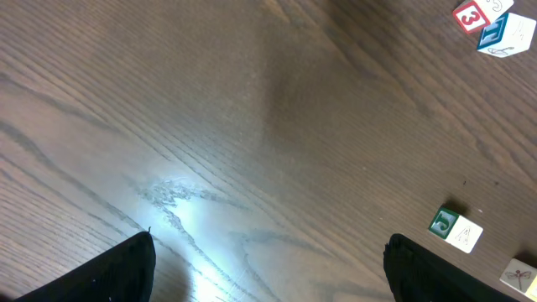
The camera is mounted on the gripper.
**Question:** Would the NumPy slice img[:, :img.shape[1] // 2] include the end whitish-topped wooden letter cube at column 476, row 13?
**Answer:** no

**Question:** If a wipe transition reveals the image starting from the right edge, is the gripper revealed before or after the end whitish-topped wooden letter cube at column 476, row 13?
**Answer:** after

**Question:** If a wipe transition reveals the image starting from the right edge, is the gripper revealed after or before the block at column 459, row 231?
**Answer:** after

